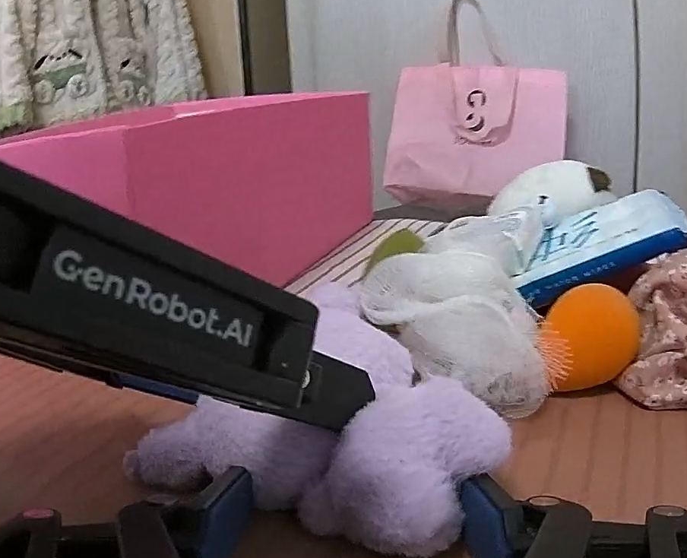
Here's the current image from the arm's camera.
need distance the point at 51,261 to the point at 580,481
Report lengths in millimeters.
I get 165 mm.
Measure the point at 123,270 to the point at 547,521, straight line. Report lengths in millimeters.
Estimated: 80 mm.
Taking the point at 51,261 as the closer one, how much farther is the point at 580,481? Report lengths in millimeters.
My estimate is 97 mm.
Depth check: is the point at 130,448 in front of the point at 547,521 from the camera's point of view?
No.
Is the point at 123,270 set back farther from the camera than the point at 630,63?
No.
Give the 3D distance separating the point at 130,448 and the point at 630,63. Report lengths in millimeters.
~1070 mm
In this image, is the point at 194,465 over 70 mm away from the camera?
Yes.
